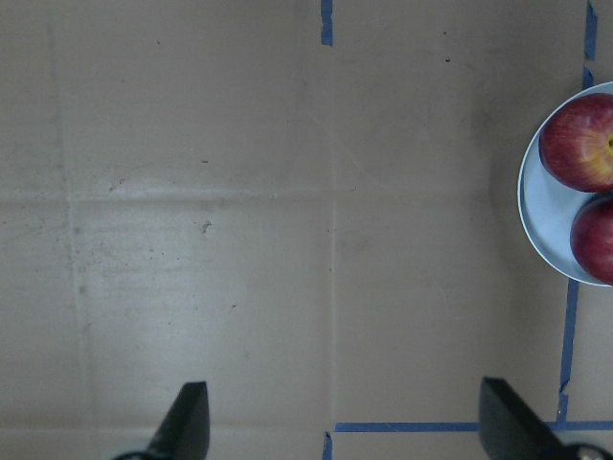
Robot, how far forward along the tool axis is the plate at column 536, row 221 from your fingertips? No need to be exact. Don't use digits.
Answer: twenty-six centimetres
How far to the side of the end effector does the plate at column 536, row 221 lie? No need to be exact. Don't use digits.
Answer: twenty centimetres to the right
